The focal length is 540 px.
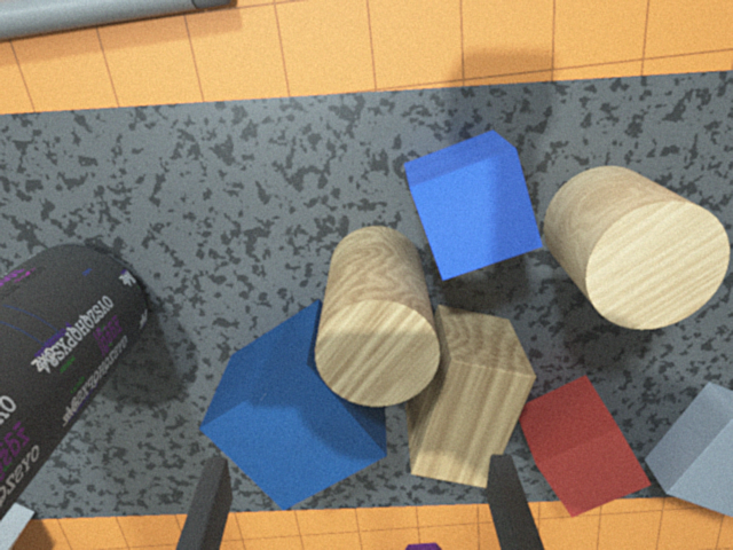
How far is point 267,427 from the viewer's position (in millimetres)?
194

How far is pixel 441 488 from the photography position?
27.0 cm

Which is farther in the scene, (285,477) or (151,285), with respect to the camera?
(151,285)

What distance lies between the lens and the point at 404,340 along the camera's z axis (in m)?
0.16

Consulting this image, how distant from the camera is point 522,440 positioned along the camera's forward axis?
25.7cm

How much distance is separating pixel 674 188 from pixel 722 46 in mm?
50

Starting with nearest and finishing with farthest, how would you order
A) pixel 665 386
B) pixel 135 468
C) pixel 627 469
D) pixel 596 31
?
pixel 596 31 → pixel 627 469 → pixel 665 386 → pixel 135 468

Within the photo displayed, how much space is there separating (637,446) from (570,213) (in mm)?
136

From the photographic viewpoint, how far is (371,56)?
18.8 centimetres

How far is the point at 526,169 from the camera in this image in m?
0.20

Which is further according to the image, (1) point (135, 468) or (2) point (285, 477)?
(1) point (135, 468)

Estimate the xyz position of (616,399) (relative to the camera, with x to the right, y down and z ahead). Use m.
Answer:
(0.114, 0.057, 0.247)

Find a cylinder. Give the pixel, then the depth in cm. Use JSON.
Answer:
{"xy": [377, 320], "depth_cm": 15.7}

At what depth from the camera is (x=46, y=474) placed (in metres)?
0.27

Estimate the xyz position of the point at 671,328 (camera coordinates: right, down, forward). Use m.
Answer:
(0.131, 0.023, 0.231)

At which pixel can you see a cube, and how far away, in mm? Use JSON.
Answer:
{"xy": [291, 416], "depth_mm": 192}

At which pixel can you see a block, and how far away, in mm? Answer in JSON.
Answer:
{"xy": [473, 204], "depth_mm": 174}

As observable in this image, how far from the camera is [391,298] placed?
0.16 m

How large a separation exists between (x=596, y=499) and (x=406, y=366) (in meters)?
0.12

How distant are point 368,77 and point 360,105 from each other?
0.40 inches

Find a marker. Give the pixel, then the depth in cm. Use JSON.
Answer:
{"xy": [84, 13], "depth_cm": 17.4}
